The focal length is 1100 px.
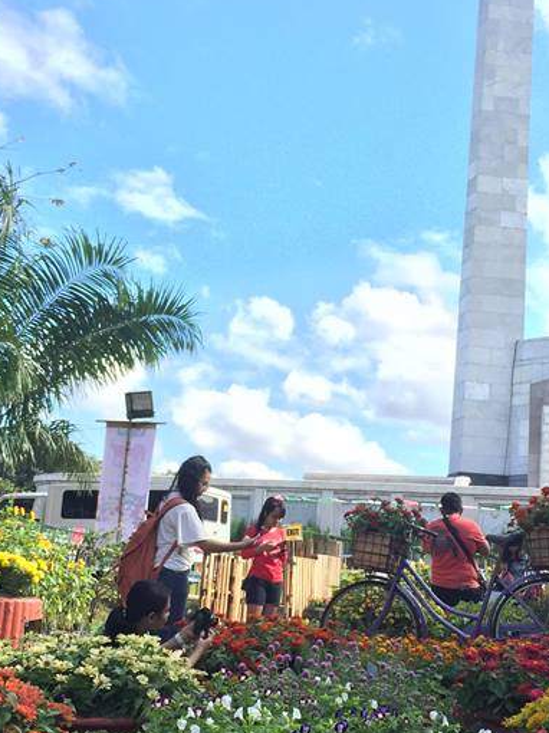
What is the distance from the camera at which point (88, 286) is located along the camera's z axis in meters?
14.3

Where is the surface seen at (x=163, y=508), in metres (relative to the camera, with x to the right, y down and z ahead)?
(-0.69, 0.89, 6.96)

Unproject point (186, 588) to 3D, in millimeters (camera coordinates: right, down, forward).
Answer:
(-604, 1532, 7613)

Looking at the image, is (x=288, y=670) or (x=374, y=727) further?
(x=288, y=670)

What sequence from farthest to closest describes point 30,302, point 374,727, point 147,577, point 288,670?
point 30,302, point 147,577, point 288,670, point 374,727

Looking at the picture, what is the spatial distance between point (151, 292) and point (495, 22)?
22348 mm

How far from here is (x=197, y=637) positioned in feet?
23.0

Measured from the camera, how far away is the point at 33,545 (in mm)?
11721

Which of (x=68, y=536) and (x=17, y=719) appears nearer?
(x=17, y=719)

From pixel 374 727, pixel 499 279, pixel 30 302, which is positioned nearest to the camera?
pixel 374 727

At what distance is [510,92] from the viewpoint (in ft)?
107

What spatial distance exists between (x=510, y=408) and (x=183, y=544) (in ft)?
84.3

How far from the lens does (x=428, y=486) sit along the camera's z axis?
28.0 metres

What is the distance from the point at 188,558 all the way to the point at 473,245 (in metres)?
26.3

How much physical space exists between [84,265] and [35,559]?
456 centimetres

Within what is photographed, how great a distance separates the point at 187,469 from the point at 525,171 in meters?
27.4

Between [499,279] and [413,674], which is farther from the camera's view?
[499,279]

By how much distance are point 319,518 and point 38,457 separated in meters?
9.55

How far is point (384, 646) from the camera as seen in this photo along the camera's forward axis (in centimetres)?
722

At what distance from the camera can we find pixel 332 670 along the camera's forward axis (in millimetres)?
6008

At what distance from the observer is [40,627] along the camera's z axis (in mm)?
10994

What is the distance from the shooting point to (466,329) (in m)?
32.1

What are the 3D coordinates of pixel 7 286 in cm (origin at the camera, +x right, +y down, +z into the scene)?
(-323, -97, 1365)
